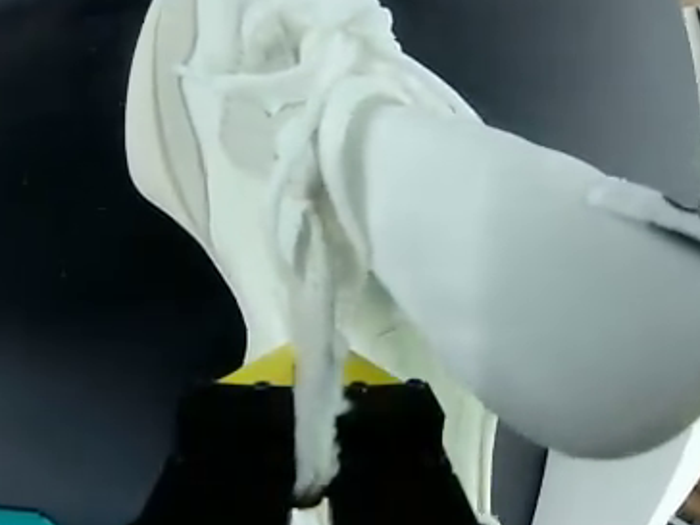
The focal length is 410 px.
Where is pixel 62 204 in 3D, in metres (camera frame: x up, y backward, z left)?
(0.022, -0.150, 0.131)

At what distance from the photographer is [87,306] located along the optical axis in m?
0.165

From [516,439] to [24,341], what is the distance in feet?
1.186

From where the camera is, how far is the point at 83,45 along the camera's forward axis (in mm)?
136

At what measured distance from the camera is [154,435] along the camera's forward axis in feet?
0.630

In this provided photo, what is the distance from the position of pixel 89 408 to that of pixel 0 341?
60 millimetres

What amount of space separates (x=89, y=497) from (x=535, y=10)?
0.445 metres

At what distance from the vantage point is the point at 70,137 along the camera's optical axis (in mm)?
145

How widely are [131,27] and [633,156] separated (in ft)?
1.327

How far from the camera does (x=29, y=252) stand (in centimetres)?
14.8

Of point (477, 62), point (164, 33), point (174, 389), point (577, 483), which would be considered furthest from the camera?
point (577, 483)

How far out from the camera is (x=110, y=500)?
0.190m

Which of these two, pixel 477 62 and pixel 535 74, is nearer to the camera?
pixel 477 62

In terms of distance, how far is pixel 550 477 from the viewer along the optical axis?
339 mm

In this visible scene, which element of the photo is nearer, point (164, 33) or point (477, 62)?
point (164, 33)

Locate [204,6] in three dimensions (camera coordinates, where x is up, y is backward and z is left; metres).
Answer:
(0.087, -0.113, 0.049)

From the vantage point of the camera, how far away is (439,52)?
0.205 meters

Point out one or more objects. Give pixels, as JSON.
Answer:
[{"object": "white shoe", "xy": [300, 110]}]
